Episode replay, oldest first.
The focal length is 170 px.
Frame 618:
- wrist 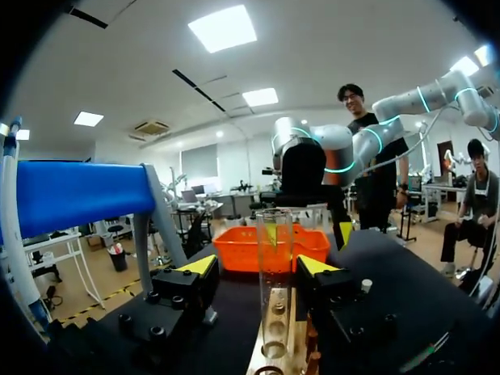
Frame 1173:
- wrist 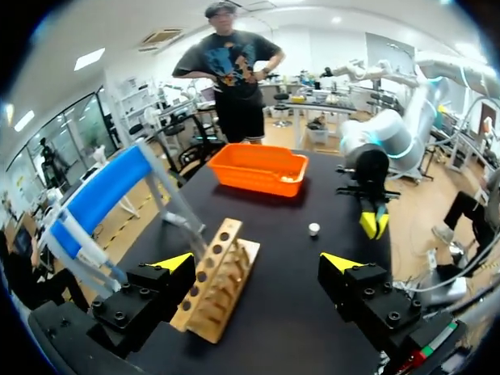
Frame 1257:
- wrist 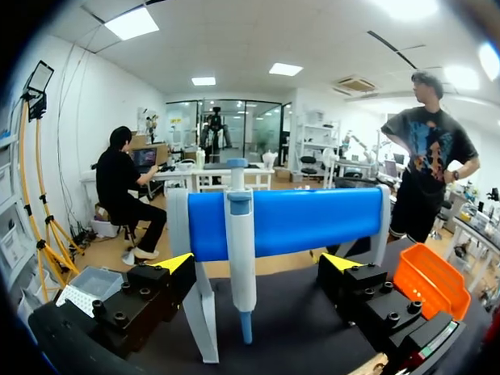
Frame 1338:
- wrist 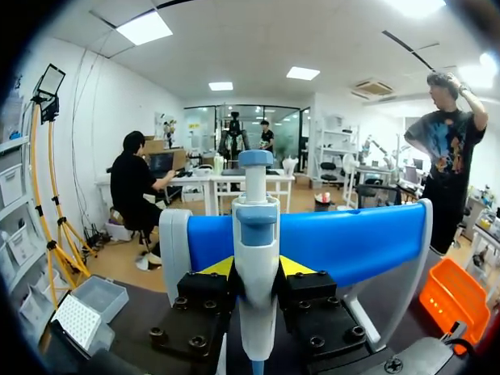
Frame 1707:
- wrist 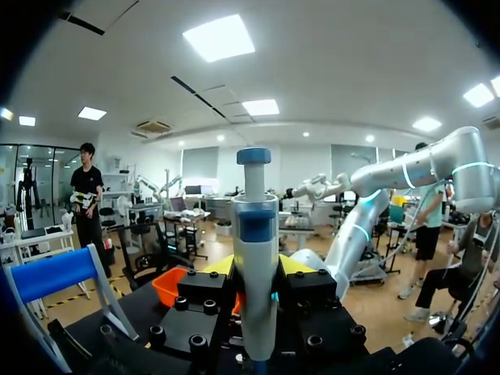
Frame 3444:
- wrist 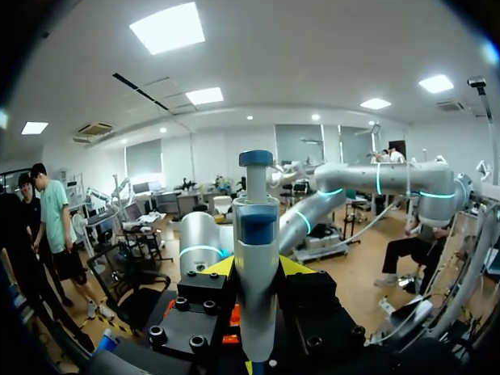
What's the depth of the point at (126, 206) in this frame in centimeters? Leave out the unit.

177

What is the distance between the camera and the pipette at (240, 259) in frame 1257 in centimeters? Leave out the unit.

13

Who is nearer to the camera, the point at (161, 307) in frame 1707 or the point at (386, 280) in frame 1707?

point at (161, 307) in frame 1707

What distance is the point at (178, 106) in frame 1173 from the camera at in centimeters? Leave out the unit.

283

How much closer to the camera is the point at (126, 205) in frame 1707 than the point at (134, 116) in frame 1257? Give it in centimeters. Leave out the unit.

59

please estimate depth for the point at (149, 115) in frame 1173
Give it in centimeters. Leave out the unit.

236

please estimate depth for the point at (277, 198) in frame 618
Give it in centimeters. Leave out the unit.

26

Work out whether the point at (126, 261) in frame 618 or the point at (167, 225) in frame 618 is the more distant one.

point at (126, 261) in frame 618

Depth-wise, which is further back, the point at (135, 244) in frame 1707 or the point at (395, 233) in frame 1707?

point at (395, 233) in frame 1707

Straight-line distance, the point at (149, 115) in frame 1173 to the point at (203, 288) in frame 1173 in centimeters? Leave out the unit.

301

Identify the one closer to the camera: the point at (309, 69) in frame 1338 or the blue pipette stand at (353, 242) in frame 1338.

blue pipette stand at (353, 242) in frame 1338

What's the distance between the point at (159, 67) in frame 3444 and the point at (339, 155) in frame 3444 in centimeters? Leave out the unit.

582

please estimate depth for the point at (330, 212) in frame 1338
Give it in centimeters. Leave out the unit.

13

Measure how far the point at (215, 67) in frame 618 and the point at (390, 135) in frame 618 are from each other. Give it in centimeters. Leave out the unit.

232

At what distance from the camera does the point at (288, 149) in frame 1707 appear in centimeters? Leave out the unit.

502

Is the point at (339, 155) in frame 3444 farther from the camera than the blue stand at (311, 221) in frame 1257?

yes

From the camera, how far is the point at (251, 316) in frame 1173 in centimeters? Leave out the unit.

26

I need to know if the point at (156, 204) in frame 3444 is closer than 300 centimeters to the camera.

no

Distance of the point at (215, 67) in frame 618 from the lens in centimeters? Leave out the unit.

192

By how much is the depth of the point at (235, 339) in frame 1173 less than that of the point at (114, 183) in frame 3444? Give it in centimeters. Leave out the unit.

419

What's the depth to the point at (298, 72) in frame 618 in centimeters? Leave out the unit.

214

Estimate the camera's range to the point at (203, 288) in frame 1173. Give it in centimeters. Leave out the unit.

24

